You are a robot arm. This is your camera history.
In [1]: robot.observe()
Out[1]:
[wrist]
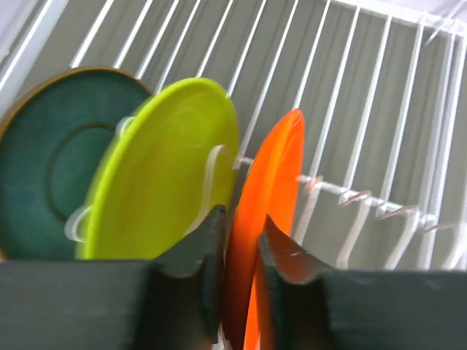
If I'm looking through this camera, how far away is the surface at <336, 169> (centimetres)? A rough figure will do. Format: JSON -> {"value_cm": 25}
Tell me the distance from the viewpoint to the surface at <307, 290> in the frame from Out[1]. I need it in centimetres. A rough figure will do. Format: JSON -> {"value_cm": 3}
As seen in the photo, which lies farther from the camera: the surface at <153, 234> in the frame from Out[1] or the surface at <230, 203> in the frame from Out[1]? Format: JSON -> {"value": "surface at <230, 203> in the frame from Out[1]"}
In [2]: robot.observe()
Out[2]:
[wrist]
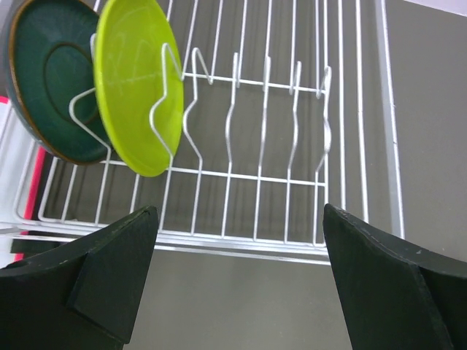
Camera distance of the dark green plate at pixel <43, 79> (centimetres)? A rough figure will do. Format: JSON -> {"value_cm": 22}
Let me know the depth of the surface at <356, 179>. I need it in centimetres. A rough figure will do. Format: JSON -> {"value_cm": 33}
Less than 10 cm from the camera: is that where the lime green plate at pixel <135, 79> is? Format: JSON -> {"value": false}
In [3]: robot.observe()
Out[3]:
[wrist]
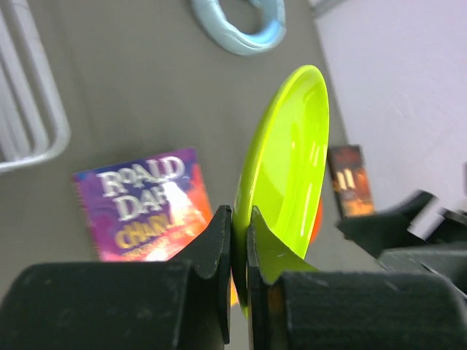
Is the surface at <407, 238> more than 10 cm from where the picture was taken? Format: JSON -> {"value": true}
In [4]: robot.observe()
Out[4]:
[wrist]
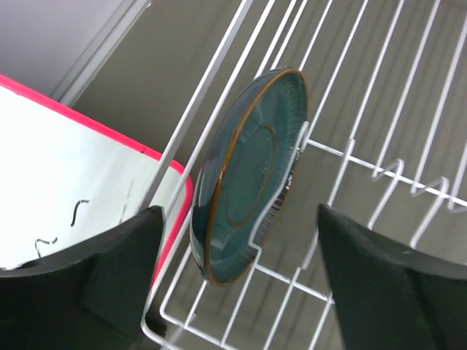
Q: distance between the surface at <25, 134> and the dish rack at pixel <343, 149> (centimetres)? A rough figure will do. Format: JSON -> {"value_cm": 23}
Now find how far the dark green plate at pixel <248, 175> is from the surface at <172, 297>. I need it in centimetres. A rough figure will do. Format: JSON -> {"value_cm": 13}
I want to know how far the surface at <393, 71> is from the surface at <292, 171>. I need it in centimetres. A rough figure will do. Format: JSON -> {"value_cm": 14}
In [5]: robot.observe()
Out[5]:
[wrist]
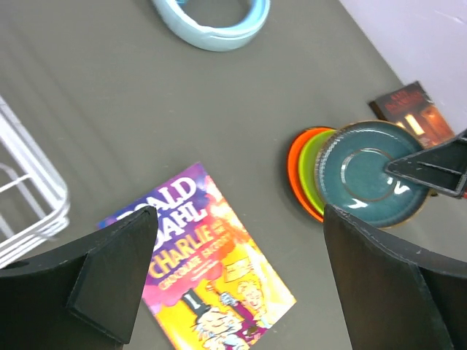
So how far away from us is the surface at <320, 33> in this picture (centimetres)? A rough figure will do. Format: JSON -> {"value_cm": 54}
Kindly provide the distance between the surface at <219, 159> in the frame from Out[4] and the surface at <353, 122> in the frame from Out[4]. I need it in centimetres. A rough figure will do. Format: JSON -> {"value_cm": 18}
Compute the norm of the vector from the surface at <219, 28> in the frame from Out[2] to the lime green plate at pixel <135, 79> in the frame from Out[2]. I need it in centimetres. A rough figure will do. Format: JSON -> {"value_cm": 18}
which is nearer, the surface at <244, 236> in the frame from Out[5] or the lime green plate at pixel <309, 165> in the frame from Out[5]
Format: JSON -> {"value": "surface at <244, 236> in the frame from Out[5]"}
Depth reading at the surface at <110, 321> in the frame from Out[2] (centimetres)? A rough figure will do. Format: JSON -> {"value_cm": 10}
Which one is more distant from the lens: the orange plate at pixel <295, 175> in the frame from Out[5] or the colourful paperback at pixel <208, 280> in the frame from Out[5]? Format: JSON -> {"value": "orange plate"}
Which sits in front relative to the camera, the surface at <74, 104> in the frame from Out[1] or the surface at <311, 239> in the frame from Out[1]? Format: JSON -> {"value": "surface at <74, 104> in the frame from Out[1]"}
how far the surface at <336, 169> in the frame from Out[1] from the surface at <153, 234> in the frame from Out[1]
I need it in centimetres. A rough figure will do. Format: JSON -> {"value_cm": 17}
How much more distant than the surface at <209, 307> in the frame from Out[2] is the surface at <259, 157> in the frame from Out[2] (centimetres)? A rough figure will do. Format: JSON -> {"value_cm": 5}
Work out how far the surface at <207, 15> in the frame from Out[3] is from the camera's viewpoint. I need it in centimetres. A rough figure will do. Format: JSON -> {"value_cm": 41}
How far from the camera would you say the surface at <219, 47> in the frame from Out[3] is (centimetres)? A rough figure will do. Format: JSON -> {"value_cm": 45}
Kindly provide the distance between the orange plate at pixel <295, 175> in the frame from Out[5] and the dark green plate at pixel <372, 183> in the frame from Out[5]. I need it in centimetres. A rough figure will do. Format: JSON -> {"value_cm": 10}
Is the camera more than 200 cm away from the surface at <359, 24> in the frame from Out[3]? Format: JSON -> {"value": false}
